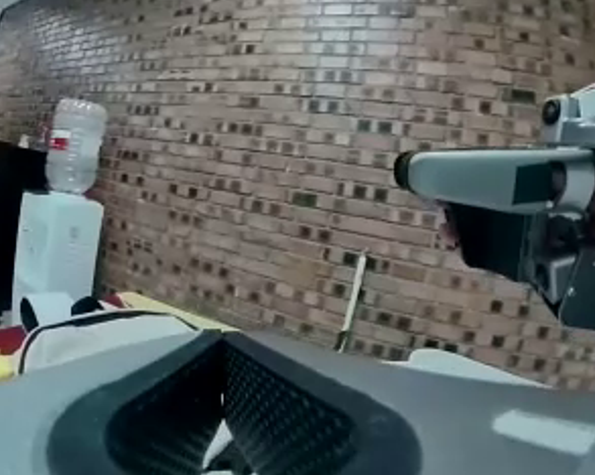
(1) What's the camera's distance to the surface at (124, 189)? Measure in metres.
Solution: 1.353 m
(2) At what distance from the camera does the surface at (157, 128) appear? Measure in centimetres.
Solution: 129.1 cm
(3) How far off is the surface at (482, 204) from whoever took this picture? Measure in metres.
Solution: 0.163 m
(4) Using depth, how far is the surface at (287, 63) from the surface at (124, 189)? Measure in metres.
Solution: 0.991 m
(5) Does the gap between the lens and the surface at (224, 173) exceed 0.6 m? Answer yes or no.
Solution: yes
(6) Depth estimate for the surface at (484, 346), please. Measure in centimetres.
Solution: 108.0 cm
